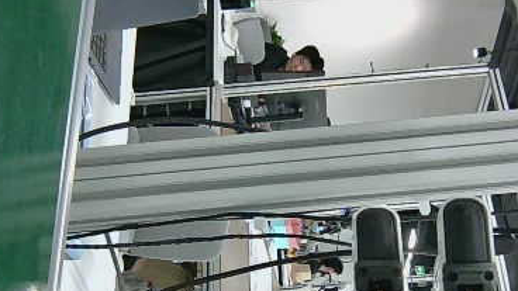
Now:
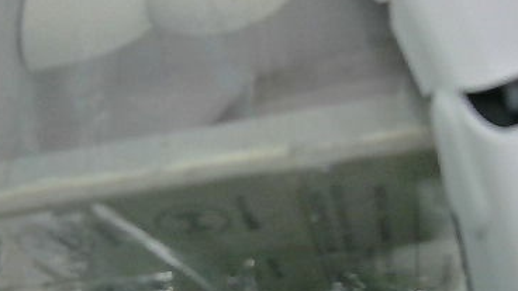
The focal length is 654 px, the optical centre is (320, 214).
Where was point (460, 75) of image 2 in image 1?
moved
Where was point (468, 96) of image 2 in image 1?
moved
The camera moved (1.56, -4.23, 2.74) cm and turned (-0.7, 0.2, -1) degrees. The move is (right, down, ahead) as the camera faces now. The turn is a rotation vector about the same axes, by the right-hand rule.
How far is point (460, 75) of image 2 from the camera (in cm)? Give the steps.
Match in image 1: it moved, so can't triangulate
Estimated depth ≈ 7.7 cm
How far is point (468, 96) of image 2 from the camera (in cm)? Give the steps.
Match in image 1: it moved, so can't triangulate
Estimated depth ≈ 7.8 cm
